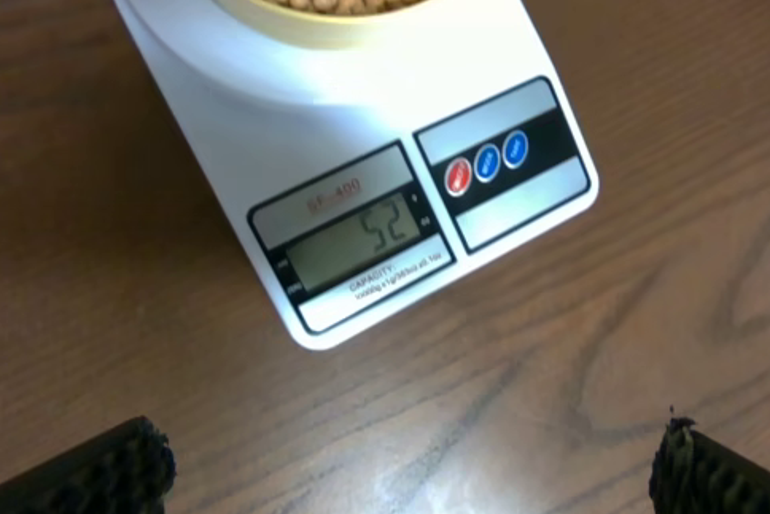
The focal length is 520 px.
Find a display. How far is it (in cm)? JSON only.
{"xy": [346, 247], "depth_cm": 20.4}
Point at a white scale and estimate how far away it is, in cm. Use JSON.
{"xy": [392, 155], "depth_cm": 20.7}
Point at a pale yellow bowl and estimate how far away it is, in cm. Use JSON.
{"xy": [307, 29], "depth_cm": 15.6}
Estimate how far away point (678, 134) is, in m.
0.26
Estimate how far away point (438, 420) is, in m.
0.23
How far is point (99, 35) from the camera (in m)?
0.21
